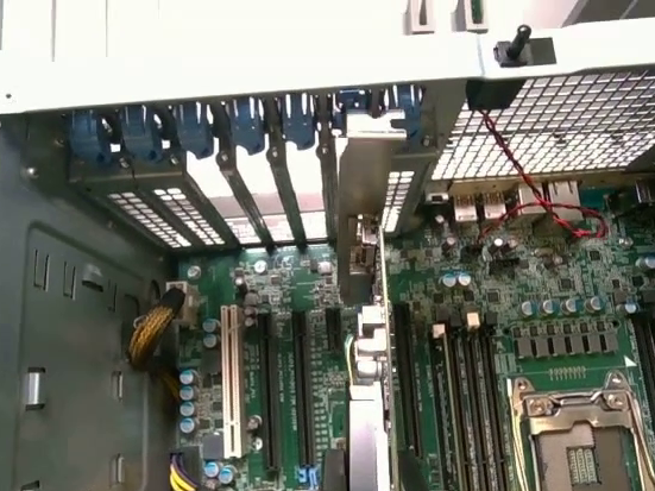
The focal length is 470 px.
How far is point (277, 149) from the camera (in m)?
0.19
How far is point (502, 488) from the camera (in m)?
0.26
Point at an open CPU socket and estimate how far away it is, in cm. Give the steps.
Location: (583, 452)
Edge pixels: (516, 470), (650, 459)
Apparent span = √((650 - 516)² + (470 - 459)²) = 134 px
Physical span ≈ 7.7 cm
Distance from the camera = focal length × physical span / apparent span = 470 × 7.7 / 134 = 27.0 cm
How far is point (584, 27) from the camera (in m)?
0.15
